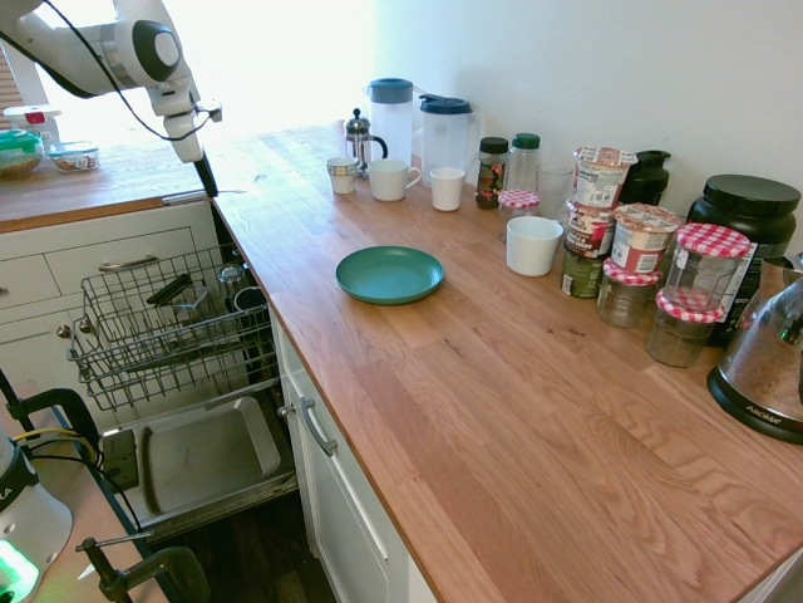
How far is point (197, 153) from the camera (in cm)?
84.3
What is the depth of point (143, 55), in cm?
71.7
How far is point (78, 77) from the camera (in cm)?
72.9
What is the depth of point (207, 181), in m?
0.954
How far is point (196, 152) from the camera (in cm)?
84.1
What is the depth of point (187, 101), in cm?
81.2
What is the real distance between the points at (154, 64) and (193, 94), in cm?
11.7
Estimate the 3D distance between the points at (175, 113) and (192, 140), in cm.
4.8
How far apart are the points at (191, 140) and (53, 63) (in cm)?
20.5
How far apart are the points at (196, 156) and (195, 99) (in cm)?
10.2
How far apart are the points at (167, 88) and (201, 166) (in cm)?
14.8
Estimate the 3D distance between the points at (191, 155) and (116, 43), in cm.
18.9
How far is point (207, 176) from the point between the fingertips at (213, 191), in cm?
4.1
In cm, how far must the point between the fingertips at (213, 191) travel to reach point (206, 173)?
4.6
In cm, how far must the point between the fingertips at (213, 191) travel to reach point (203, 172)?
5.0
